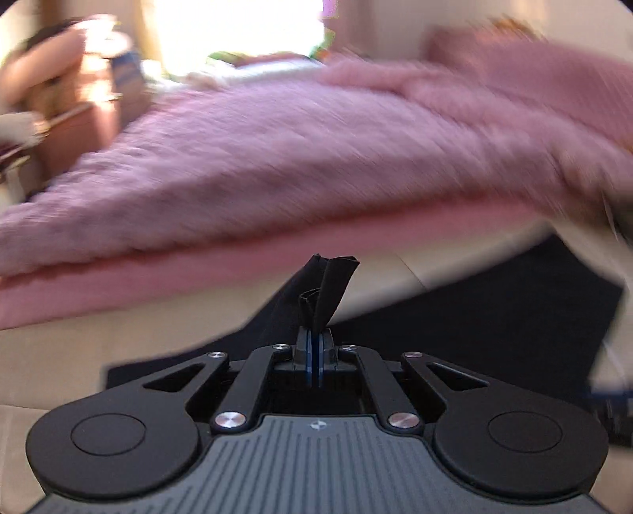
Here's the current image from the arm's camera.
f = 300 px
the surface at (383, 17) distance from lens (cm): 164
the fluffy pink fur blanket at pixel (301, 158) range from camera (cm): 43
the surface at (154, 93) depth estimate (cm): 156
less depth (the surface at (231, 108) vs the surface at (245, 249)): surface at (245, 249)
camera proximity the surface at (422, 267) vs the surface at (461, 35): surface at (422, 267)
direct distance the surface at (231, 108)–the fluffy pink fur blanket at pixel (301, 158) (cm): 92
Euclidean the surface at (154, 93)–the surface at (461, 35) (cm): 223
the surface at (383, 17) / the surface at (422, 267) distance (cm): 232
